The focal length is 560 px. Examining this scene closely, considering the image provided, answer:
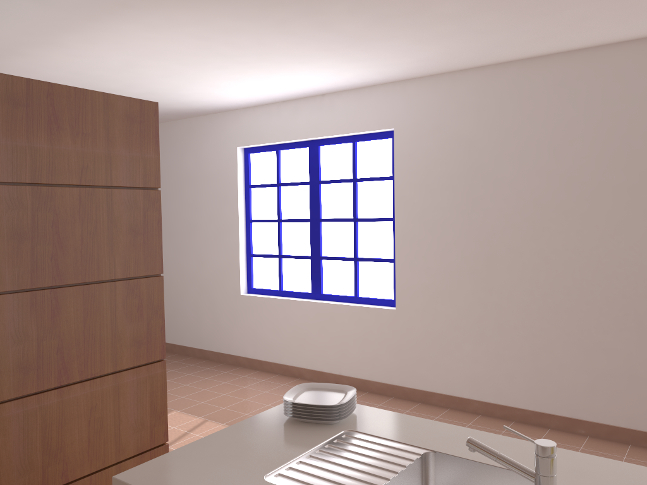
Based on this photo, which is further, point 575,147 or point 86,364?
point 575,147

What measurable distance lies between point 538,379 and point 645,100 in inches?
75.2

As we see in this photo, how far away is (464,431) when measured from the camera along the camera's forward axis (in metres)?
1.71

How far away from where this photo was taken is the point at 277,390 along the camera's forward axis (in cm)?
472

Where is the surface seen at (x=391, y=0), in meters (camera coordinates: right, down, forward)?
(0.33, -1.17, 2.71)

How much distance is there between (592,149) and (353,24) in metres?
1.74

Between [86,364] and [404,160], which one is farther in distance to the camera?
[404,160]

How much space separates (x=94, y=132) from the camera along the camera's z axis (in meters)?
2.33

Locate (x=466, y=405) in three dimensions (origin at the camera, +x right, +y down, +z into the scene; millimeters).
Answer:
(1056, 1201, 4136)

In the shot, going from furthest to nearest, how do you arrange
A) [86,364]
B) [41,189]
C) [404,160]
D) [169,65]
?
[404,160], [169,65], [86,364], [41,189]

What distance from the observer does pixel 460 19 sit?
299 cm

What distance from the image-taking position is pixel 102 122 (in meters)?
2.36

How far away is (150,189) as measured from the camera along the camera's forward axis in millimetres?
2581

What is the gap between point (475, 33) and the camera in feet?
10.6

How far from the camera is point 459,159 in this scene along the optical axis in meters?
4.09

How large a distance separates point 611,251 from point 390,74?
1944 mm

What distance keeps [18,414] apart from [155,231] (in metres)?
0.93

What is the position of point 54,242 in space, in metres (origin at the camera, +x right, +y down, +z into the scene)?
(-1.06, 0.00, 2.20)

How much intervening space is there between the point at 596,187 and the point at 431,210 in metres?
1.15

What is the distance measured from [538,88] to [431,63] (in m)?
0.73

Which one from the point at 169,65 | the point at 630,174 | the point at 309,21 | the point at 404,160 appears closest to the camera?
the point at 309,21

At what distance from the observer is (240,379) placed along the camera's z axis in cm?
507

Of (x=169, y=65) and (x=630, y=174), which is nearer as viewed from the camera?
(x=630, y=174)
